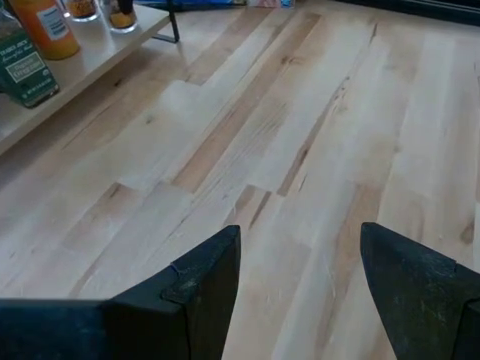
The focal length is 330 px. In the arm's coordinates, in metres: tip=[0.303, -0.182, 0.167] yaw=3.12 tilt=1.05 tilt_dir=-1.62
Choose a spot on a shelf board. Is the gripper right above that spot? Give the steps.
Shelf board: pixel (106, 46)
Spot straight below the gripper: (274, 355)
Offset right in the image ~ -0.219 m
Offset up in the image ~ 0.356 m
Image right, in the arm's axes = (cos(yaw), sin(yaw)) = (cos(3.12), sin(3.12)) = (-1.000, 0.022)
Image up, in the arm's axes = (-sin(yaw), cos(yaw)) = (-0.022, -1.000)
Move = offset right * image right + offset up * image up = -0.219 * (-1.000, 0.022) + 0.356 * (-0.022, -1.000) = (0.211, -0.361) m
Target = tip + move = (0.303, -0.182) + (0.211, -0.361) = (0.514, -0.543) m
Length of the move = sqrt(0.211**2 + (-0.361)**2) = 0.418 m
Lined up (within 0.02 m)? 0.418 >= 0.02, so no
